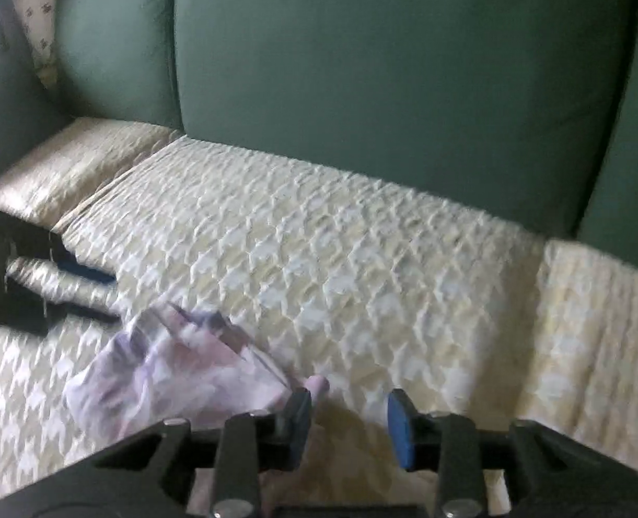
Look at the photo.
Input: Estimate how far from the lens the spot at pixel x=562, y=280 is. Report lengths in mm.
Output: about 326 mm
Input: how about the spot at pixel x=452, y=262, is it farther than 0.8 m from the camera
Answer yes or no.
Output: no
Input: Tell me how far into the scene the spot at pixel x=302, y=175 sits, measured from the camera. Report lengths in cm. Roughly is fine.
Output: about 49 cm
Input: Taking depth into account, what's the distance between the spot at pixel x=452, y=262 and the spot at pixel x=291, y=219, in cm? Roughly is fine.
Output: about 17 cm
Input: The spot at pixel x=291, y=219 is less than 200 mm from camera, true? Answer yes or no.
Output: no
